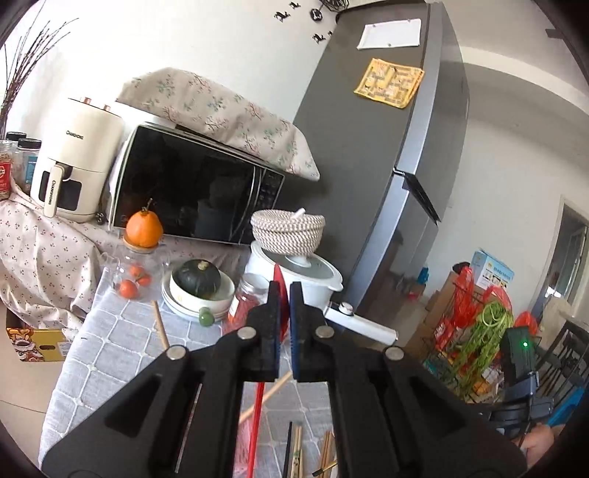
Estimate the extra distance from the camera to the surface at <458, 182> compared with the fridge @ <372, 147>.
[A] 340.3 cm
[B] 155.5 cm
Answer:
B
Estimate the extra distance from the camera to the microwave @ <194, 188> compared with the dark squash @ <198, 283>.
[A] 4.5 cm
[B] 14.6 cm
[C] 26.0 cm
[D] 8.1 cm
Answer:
D
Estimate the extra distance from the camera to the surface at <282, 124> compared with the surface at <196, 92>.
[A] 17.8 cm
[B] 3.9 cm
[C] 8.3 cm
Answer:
A
